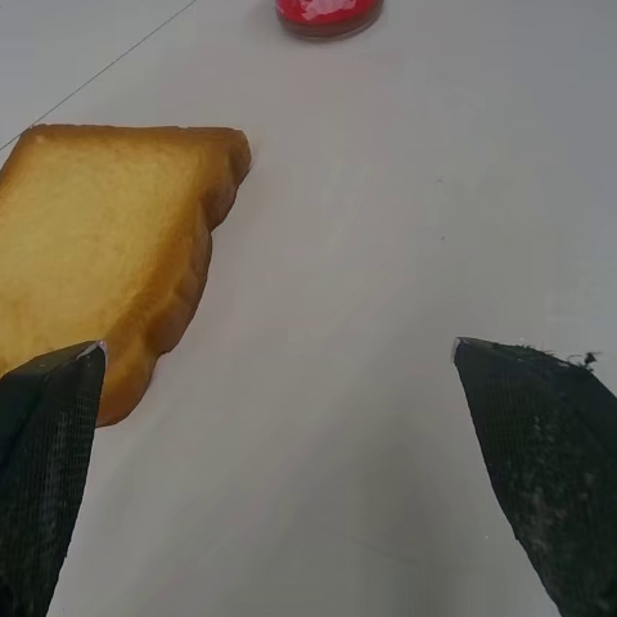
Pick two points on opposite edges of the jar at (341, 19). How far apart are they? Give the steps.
True size ≈ 5.0 cm
Opposite edges: (279, 19), (375, 19)
Size in the image = 375 - 279 = 96 px
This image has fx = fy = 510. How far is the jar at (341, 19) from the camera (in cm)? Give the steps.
Depth = focal length · true size / size in the image = 510 · 5.0 / 96 = 26.6 cm
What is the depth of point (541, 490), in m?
0.073
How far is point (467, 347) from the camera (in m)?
0.097
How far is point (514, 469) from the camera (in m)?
0.080
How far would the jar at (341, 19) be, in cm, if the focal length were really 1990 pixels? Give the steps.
Depth = focal length · true size / size in the image = 1990 · 5.0 / 96 = 103.6 cm
